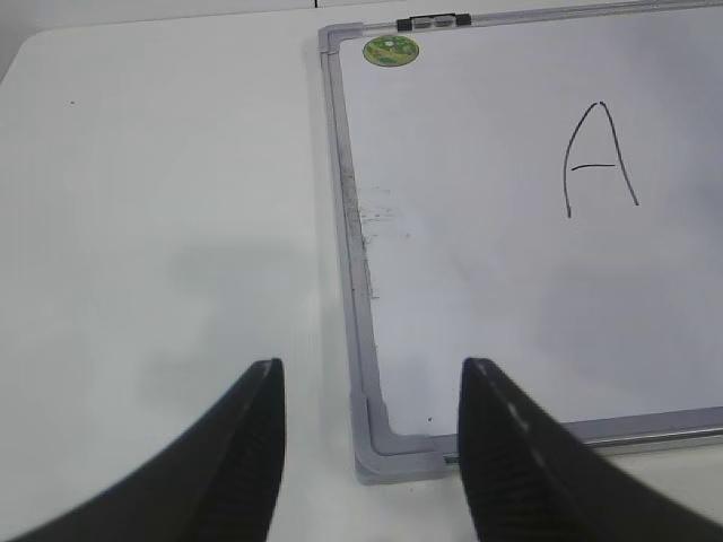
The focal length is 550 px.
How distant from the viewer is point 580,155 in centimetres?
43.7

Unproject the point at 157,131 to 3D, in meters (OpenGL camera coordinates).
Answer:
(-0.179, 0.106, -0.490)

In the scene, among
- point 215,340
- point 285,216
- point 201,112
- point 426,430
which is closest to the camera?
point 426,430

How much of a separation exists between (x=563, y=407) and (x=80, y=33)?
595mm

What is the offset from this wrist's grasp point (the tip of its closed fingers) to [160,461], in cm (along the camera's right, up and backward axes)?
(-3.1, 0.2, 4.1)

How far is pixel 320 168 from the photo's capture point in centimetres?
45.1

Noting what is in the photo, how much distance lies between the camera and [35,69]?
558 millimetres

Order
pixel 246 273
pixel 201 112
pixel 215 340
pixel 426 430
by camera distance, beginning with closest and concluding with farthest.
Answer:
1. pixel 426 430
2. pixel 215 340
3. pixel 246 273
4. pixel 201 112

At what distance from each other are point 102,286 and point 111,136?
0.545ft

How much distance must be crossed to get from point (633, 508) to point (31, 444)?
34.2cm

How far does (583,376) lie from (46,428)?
1.017 feet

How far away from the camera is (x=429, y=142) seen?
17.90 inches

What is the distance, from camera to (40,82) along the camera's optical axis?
54.2 centimetres

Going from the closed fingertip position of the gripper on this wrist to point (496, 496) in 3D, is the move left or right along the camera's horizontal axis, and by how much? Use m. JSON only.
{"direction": "right", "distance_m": 0.020}

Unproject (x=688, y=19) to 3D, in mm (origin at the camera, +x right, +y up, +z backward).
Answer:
(322, 230, -552)

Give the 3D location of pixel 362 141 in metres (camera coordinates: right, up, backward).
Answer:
(0.000, 0.092, -0.458)

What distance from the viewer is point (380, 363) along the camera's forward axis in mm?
333

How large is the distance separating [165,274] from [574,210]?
29.4cm

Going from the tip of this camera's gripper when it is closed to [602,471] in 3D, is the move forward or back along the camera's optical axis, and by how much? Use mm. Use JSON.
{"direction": "back", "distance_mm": 44}

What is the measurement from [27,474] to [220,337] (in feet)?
0.410

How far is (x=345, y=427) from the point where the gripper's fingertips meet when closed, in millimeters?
208

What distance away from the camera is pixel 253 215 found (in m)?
0.423

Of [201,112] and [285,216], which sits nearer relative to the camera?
[285,216]

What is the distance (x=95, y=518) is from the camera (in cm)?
6.5

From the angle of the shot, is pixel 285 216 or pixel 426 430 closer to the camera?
pixel 426 430

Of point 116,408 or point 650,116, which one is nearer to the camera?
point 116,408

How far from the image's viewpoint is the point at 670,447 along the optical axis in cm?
30.0
